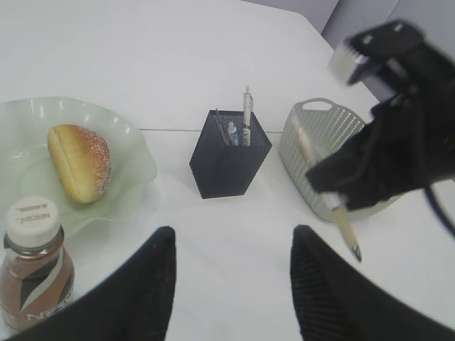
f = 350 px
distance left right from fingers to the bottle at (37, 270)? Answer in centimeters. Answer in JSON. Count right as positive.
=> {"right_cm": -13.9}
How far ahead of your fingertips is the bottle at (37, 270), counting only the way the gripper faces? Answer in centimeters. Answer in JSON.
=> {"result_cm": 10.4}
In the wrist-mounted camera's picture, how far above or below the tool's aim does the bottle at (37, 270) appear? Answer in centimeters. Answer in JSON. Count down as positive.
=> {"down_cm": 9.2}
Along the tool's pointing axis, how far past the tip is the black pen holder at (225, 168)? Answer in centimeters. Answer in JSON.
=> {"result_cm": 32.9}
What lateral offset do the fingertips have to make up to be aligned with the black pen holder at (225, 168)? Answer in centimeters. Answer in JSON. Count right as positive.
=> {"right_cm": -0.9}
